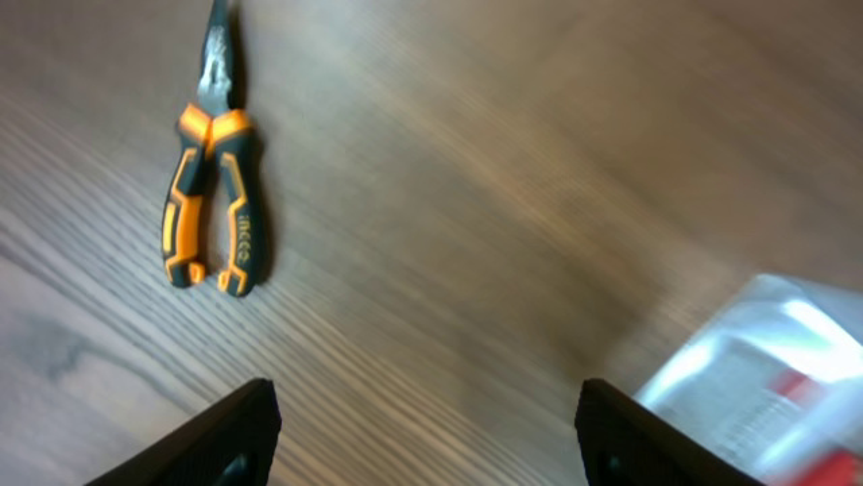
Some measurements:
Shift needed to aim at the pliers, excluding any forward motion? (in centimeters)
11.7 centimeters left / 2.5 centimeters up

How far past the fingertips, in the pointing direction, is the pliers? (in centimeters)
16.8 centimeters

